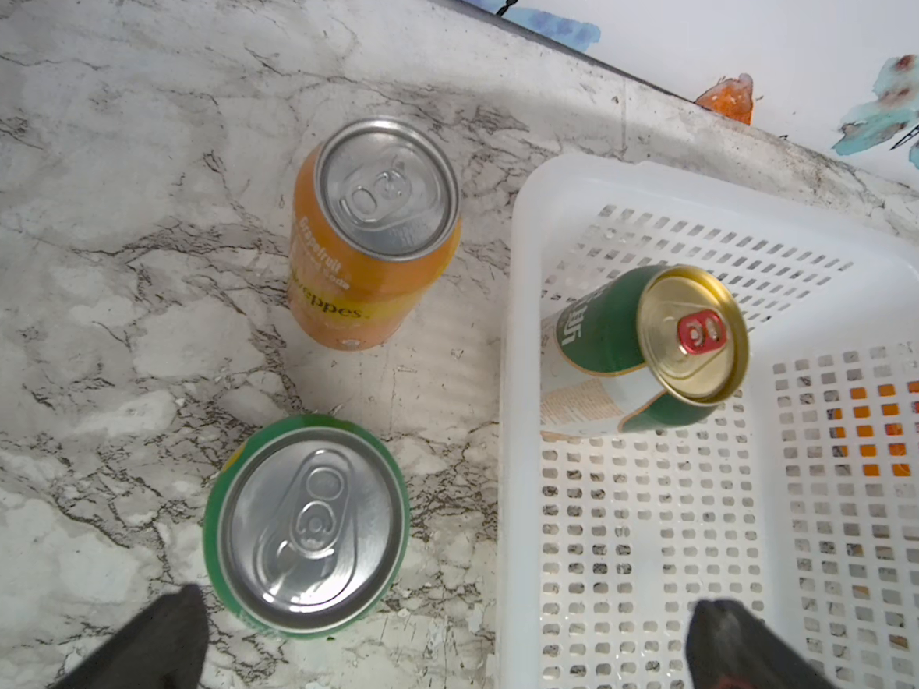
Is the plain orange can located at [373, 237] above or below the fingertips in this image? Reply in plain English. The plain orange can located at [373, 237] appears above the fingertips in the image.
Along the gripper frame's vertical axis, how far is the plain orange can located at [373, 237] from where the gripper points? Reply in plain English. The gripper's vertical error to the plain orange can located at [373, 237], expressed in its own frame, is 3.1 cm up.
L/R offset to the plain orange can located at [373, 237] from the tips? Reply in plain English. The arm's lateral step to align the jaws with the plain orange can located at [373, 237] is 2.5 cm left.
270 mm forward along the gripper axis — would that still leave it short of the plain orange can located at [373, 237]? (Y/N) N
